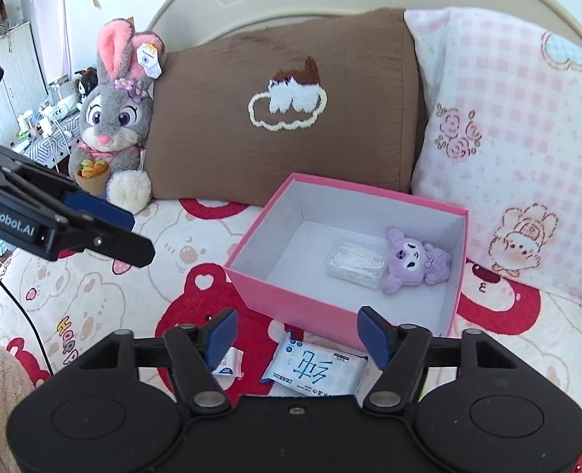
Prompt: Guess how far pixel [212, 307] is from the lens.
Response: 46.3cm

Prompt: how far is it pixel [212, 307] to pixel [318, 418]
Response: 44.2cm

Prompt: Can you tell me which is farther away, pixel [318, 418] or pixel [318, 96]?
Response: pixel [318, 96]

Prompt: Which of pixel [157, 240] or pixel [422, 127] is the shorter distance from the camera?
Response: pixel [422, 127]

